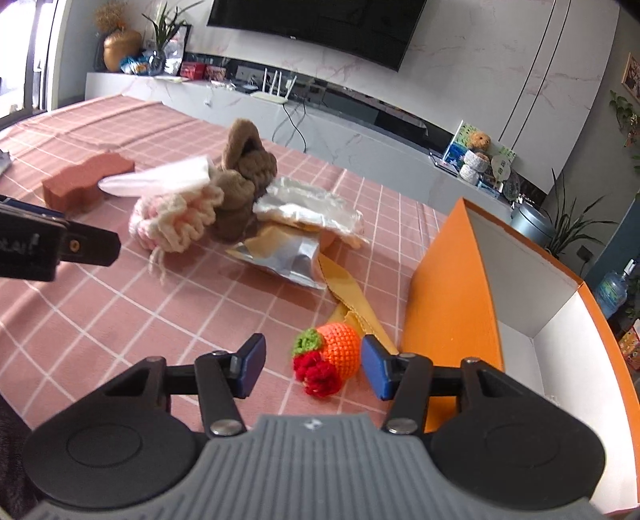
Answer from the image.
Operator: Given the point at [152, 43] and the point at [177, 275], return the one farther from the camera.
Robot: Farther: the point at [152, 43]
Operator: Given the point at [338, 65] and the point at [153, 346], return the one farther from the camera.
Robot: Farther: the point at [338, 65]
Operator: Given the point at [422, 93] and the point at [363, 259], return the one farther from the camera.
Robot: Farther: the point at [422, 93]
Operator: What depth does the camera see the point at [371, 73] at? A rough figure will do.
Robot: I'd estimate 1.4 m.
